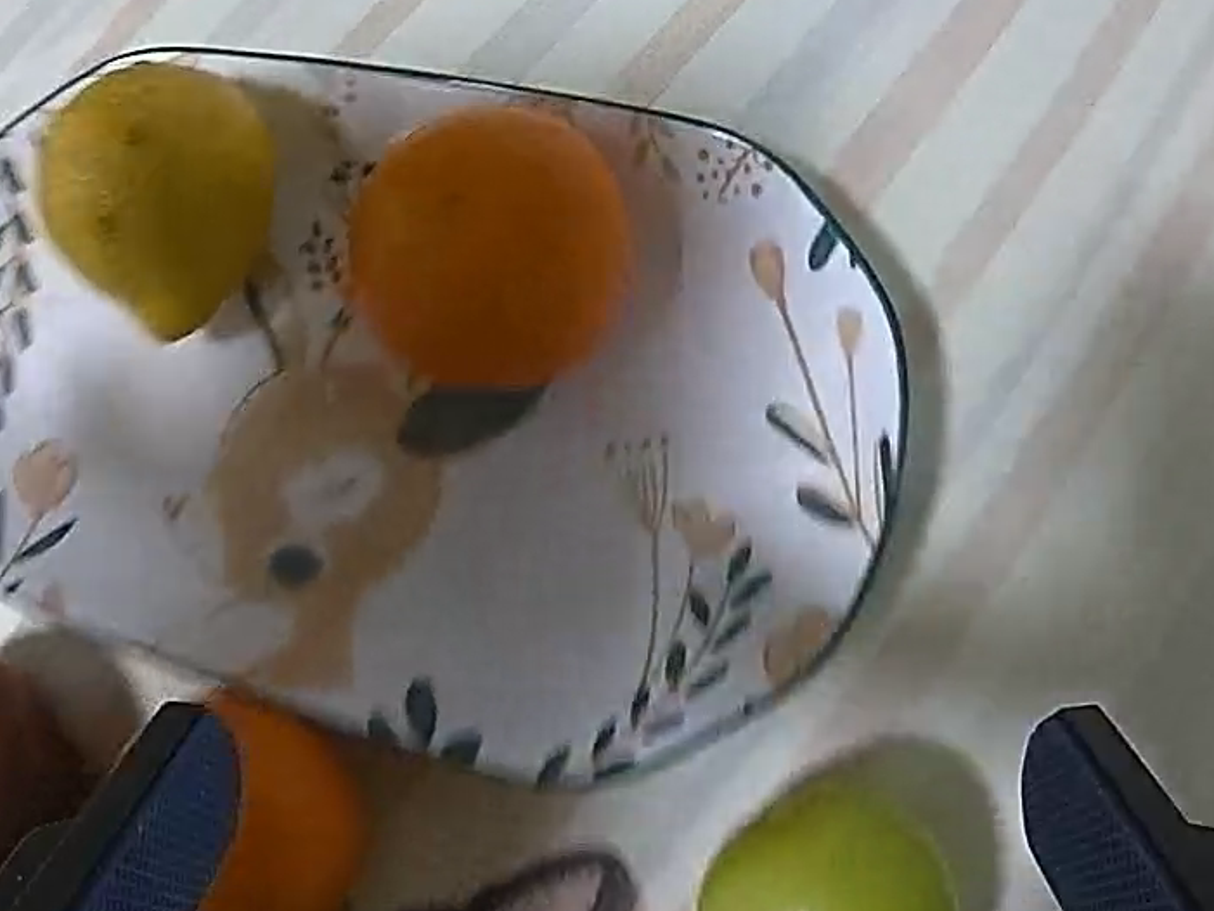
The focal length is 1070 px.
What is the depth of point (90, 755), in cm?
25.3
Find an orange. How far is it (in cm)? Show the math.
Location: (494, 236)
Edges: (485, 386), (495, 106)
Size in pixels = √((495 − 485)² + (386 − 106)²) = 280 px
Actual size ≈ 6.1 cm
Depth = focal length × actual size / size in pixels = 1070 × 6.1 / 280 = 23.3 cm
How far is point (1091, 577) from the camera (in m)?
0.24
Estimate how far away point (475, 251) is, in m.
0.22
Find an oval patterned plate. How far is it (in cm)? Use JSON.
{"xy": [551, 587], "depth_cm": 24.6}
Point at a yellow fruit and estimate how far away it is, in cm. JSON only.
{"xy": [158, 172], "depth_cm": 22.1}
